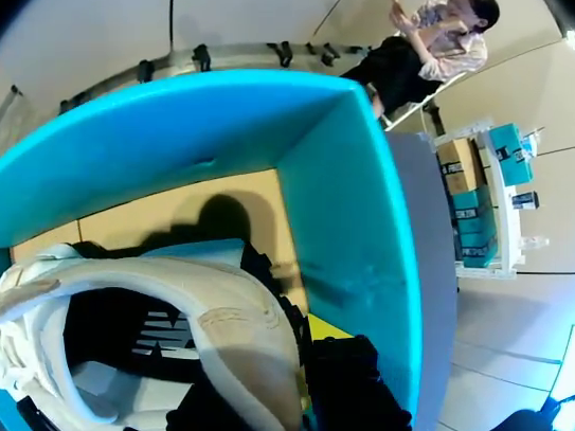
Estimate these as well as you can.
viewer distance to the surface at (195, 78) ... 7.0 cm.
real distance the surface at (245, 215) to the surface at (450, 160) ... 119.9 cm.
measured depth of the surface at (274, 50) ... 116.5 cm.
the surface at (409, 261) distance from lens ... 9.3 cm.
